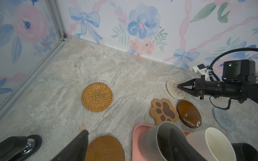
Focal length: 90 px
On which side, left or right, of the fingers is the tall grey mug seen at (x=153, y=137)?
Right.
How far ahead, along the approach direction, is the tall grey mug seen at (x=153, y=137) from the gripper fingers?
0.064 metres.
